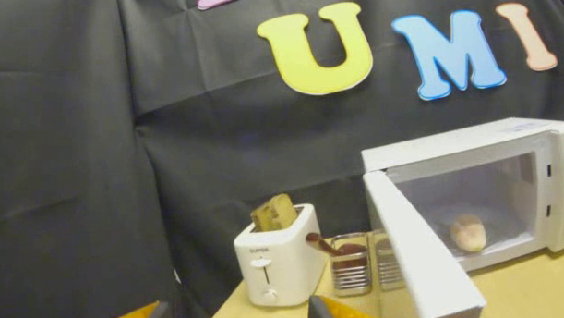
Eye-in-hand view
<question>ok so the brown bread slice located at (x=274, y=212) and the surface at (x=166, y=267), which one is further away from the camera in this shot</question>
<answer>I'd go with the surface at (x=166, y=267).</answer>
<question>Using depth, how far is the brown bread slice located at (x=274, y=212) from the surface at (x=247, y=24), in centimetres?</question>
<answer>72.9 centimetres</answer>
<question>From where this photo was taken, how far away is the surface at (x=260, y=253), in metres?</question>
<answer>Approximately 0.492 metres.</answer>
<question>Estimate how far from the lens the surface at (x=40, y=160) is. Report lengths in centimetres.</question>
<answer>I'd estimate 55.2 centimetres.</answer>
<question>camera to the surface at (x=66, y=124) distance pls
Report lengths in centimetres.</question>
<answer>64.3 centimetres.</answer>
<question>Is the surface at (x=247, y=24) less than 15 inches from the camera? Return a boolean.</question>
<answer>false</answer>
